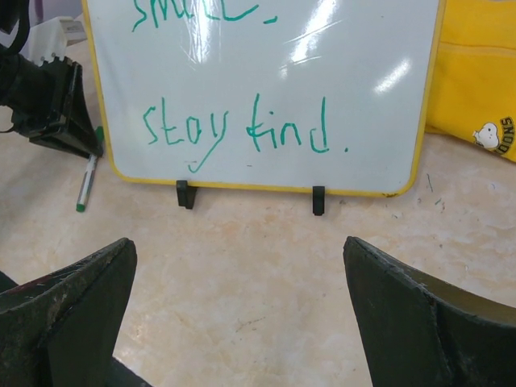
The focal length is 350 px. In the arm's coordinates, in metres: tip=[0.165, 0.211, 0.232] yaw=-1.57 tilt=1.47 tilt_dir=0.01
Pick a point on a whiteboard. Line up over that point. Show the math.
Whiteboard: at (264, 92)
Where the gripper would land: (278, 348)
Error right in the picture ≈ 0.006 m (measured parallel to the ground, though from here the point appears left of the landing spot)
Error up in the picture ≈ 0.220 m
Picture right, in the arm's axes = (cos(yaw), sin(yaw)) = (cos(-1.57), sin(-1.57)) = (0.001, -1.000)
Picture up, in the arm's axes = (-sin(yaw), cos(yaw)) = (1.000, 0.001)
Move = error right × picture right + error up × picture up = 0.006 × (0.001, -1.000) + 0.220 × (1.000, 0.001) = (0.220, -0.006) m
Goal = tip + move = (0.165, 0.211) + (0.220, -0.006) = (0.385, 0.205) m
Length of the move = √(0.220² + (-0.006)²) = 0.220 m
Already lined up (within 0.02 m)? 0.220 ≥ 0.02, so no
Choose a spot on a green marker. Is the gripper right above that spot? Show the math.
Green marker: at (89, 176)
Where the gripper would land: (278, 348)
Error right in the picture ≈ -0.245 m
Error up in the picture ≈ 0.221 m
Picture right, in the arm's axes = (cos(yaw), sin(yaw)) = (cos(-1.57), sin(-1.57)) = (0.001, -1.000)
Picture up, in the arm's axes = (-sin(yaw), cos(yaw)) = (1.000, 0.001)
Move = error right × picture right + error up × picture up = -0.245 × (0.001, -1.000) + 0.221 × (1.000, 0.001) = (0.221, 0.245) m
Goal = tip + move = (0.165, 0.211) + (0.221, 0.245) = (0.386, 0.456) m
Length of the move = √(0.221² + 0.245²) = 0.330 m
Lined up (within 0.02 m)? 0.330 ≥ 0.02, so no
